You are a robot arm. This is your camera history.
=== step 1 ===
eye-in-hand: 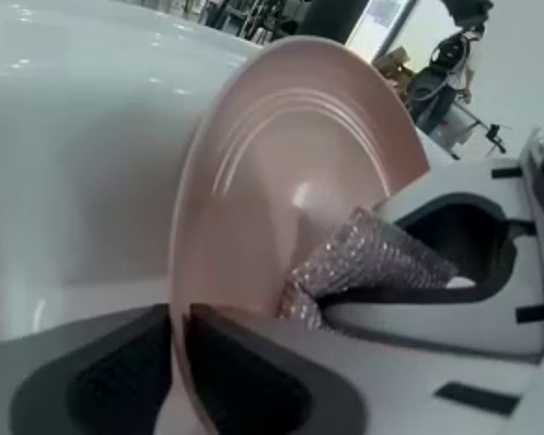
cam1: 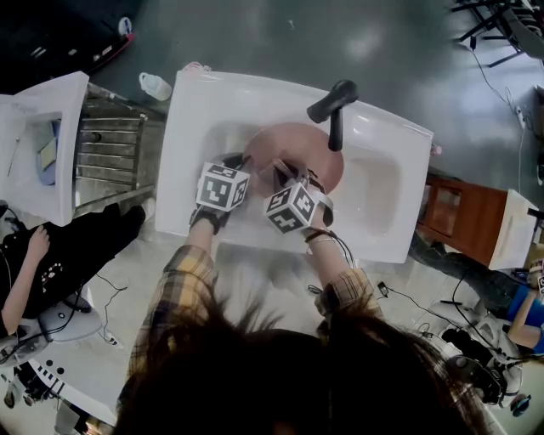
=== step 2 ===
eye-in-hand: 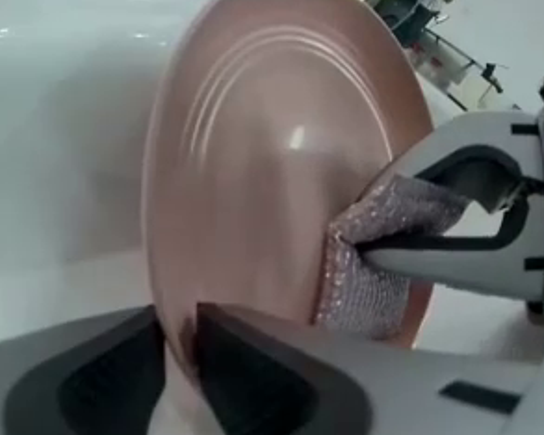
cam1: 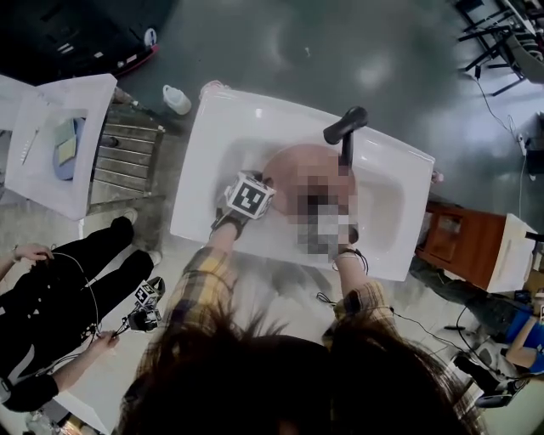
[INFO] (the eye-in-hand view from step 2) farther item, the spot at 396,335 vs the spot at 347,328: spot at 396,335
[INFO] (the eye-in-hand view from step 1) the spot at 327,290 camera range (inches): 5.3
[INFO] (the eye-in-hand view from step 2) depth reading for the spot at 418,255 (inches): 5.7
